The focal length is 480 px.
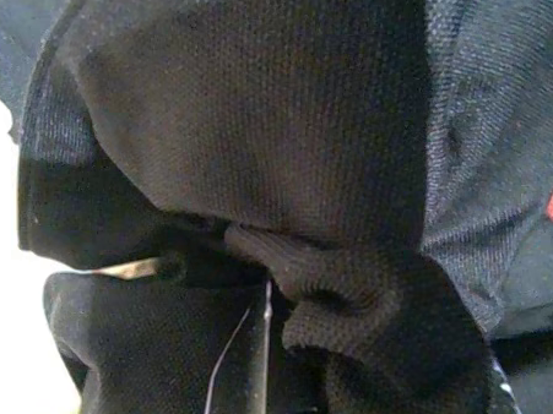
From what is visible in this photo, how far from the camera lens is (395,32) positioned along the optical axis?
7.0 centimetres

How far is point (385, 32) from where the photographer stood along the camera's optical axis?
0.228 ft

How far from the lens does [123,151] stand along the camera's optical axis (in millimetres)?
94

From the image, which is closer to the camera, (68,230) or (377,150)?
(377,150)

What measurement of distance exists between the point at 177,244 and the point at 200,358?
0.03 m

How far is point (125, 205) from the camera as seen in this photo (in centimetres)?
10.9

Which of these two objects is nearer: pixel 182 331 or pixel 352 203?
pixel 352 203

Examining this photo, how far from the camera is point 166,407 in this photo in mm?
103

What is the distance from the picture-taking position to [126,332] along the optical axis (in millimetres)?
107

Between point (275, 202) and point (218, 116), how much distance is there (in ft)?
0.06

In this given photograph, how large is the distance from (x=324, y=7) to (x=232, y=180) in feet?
0.10

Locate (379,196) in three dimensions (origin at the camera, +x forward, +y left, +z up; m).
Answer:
(0.075, -0.016, 0.002)

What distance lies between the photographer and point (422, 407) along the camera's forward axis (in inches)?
2.58

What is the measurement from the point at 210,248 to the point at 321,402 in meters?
0.05

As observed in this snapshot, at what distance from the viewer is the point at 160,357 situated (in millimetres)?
105

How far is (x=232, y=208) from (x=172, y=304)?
0.03m

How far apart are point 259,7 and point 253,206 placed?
0.107 feet

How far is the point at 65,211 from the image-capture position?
11.0cm

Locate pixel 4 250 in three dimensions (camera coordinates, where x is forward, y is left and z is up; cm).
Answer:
(16.5, 9.3, -1.5)

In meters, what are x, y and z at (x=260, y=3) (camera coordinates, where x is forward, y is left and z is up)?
(0.072, 0.002, 0.030)
